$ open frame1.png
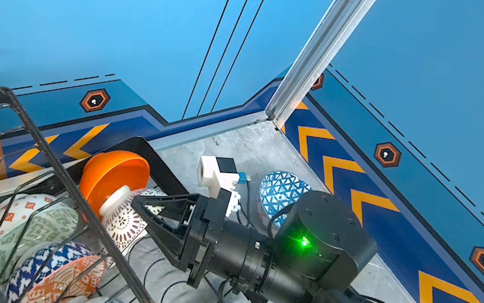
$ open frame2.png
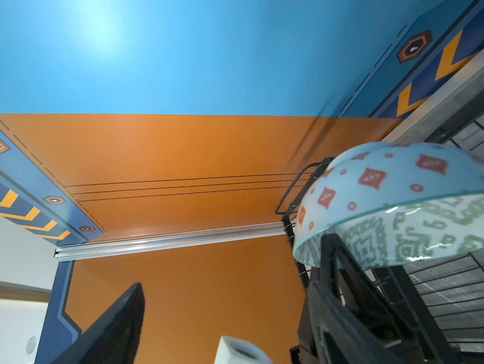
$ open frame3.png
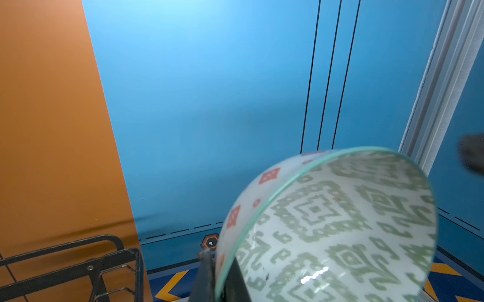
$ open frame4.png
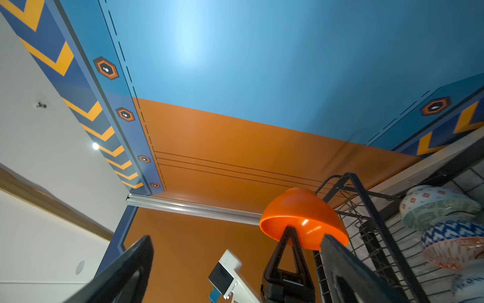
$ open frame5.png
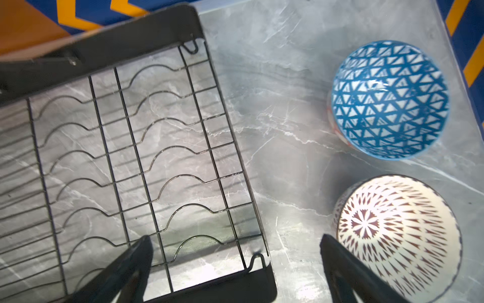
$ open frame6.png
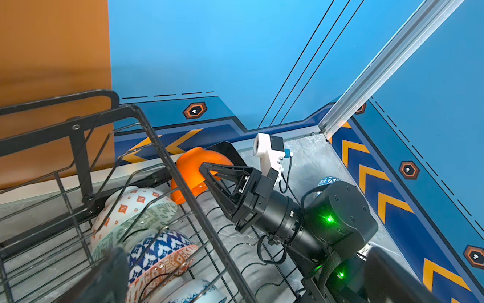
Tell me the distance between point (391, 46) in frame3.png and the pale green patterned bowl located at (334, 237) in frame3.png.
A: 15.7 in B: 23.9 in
A
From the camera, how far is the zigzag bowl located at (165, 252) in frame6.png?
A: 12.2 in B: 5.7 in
A
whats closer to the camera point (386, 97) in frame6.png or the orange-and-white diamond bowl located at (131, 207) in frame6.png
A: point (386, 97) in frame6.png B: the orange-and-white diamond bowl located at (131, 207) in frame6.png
B
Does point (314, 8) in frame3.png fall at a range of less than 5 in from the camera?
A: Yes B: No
B
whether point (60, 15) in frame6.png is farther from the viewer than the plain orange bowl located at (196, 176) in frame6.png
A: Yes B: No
B
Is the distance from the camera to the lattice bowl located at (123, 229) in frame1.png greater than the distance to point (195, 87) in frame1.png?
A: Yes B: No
B
